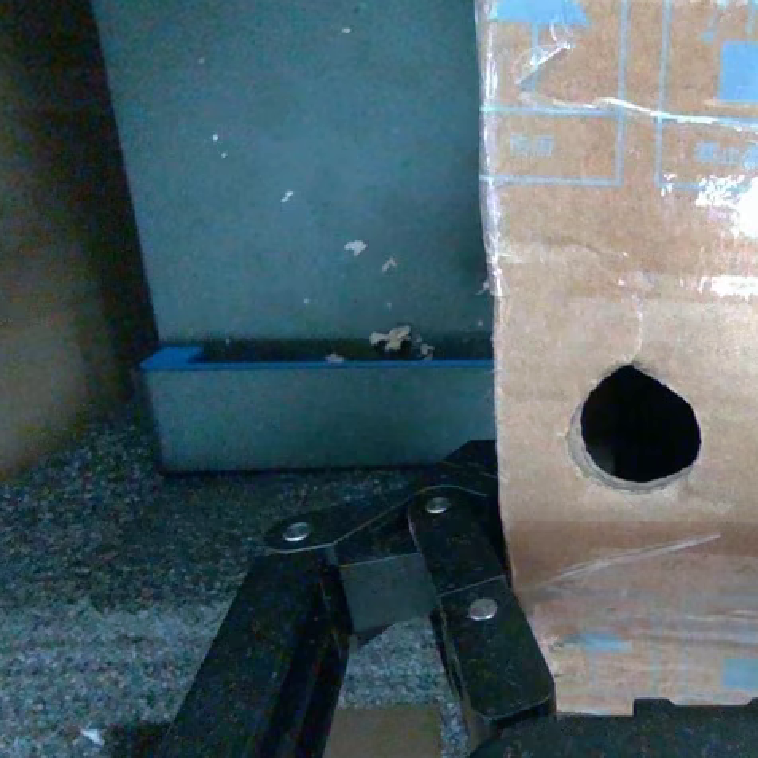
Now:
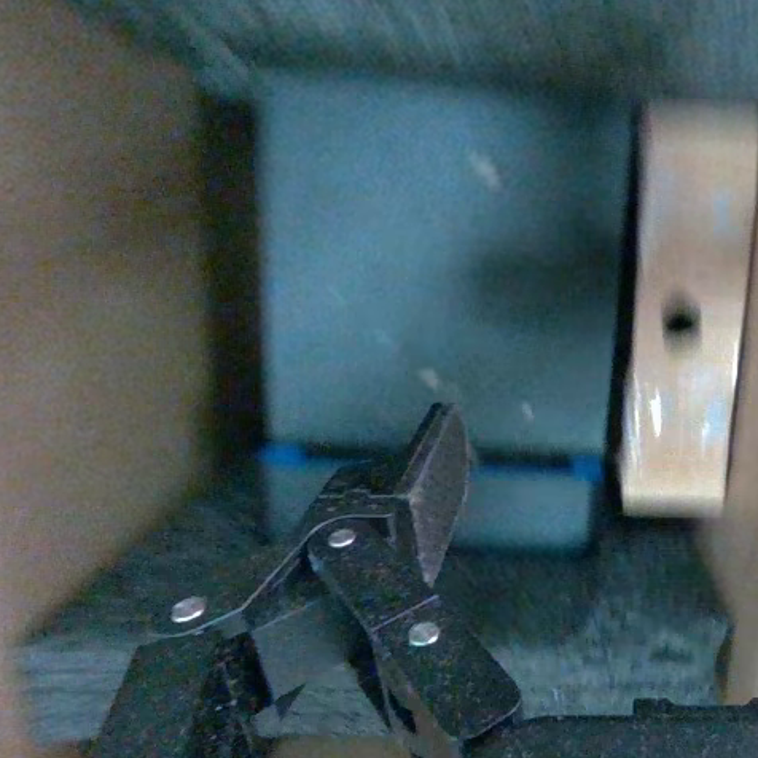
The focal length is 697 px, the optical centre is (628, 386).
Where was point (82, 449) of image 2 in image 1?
out of view
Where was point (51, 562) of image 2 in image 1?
out of view
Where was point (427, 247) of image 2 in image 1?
[341, 41]
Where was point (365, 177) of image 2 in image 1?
out of view
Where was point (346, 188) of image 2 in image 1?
out of view
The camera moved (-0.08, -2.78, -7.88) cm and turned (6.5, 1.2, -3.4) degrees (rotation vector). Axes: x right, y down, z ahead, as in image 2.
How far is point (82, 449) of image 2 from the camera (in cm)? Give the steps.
Same point in image 1: out of view, so can't triangulate
Depth ≈ 27.1 cm
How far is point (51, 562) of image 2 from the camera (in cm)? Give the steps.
Same point in image 1: out of view, so can't triangulate
Depth ≈ 25.9 cm
